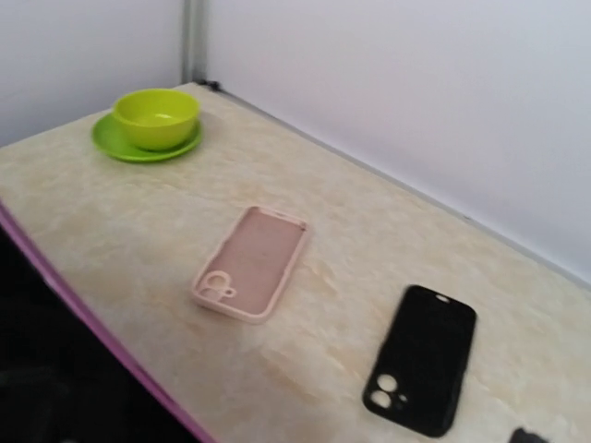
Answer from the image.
Input: So how far is the point at x=454, y=118 from the point at x=225, y=60? Answer in centimeters. Number only.
Output: 41.5
Input: Say which is nearer to the lens: the point at x=277, y=269 or the point at x=225, y=60.
Output: point at x=277, y=269
Input: Say the depth of the point at x=440, y=247. Answer in centimeters. Number only.
Output: 52.5
Input: Distance between the point at x=233, y=375 and the point at x=440, y=247 please
Answer in centimeters. Number only.
Output: 28.5
Input: Is the point at x=233, y=375 more than 87 cm from where the picture was taken?
Output: no
